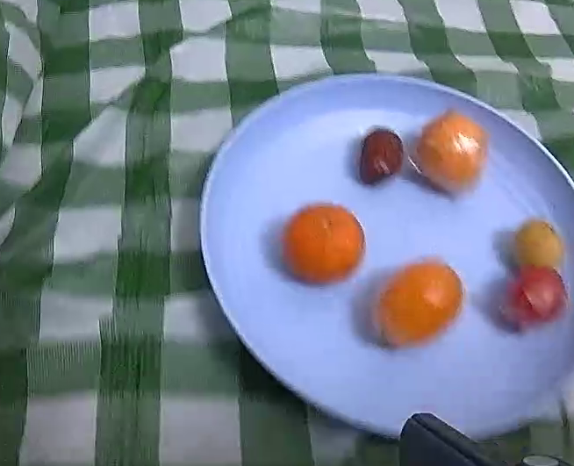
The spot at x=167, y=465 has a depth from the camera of 9.6 inches.
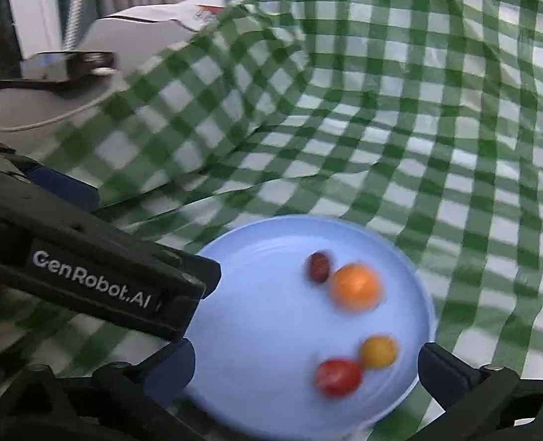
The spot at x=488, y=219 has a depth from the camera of 13.9 inches.
